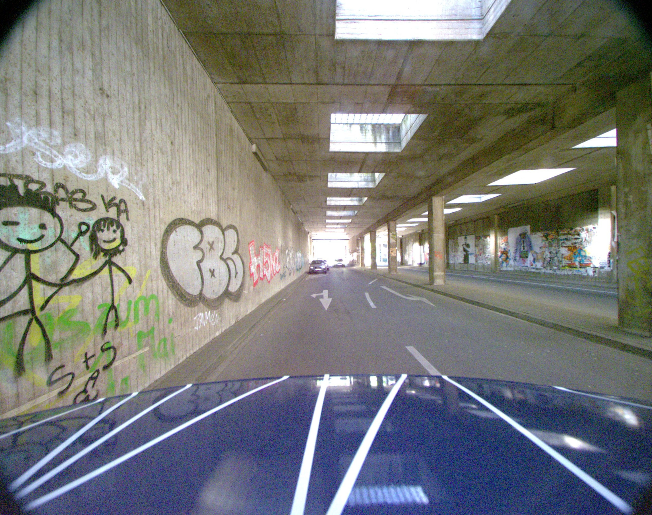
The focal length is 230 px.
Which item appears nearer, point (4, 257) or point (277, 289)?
point (4, 257)

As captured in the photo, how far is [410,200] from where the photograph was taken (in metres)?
13.1

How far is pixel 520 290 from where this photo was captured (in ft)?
33.1

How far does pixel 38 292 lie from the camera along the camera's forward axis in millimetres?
1712

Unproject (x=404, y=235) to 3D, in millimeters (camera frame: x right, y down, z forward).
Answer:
(12762, -3961, 37822)

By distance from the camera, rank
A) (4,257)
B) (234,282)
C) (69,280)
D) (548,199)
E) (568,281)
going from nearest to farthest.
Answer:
(4,257), (69,280), (234,282), (568,281), (548,199)

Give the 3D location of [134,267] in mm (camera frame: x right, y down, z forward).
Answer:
(-2166, 83, 2574)

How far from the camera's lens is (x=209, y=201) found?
4296mm

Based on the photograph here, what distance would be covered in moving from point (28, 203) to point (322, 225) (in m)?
22.6

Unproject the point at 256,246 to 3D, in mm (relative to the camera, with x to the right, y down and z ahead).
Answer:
(-2214, -420, 7125)

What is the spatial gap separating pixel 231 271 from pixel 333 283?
391 inches

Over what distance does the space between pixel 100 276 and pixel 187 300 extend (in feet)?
4.65

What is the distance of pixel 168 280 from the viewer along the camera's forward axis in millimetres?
3100

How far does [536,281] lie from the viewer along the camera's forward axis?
1314 cm

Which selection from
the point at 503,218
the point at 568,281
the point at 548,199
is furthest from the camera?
the point at 503,218

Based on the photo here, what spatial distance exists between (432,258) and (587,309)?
505 centimetres

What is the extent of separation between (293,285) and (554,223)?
15682 mm

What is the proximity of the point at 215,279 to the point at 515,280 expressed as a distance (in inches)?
668

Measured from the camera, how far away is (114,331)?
2.31 m

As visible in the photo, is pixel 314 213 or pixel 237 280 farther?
pixel 314 213

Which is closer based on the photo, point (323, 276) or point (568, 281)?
point (568, 281)

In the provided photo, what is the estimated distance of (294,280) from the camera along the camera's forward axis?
1547 centimetres

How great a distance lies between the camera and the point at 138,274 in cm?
263
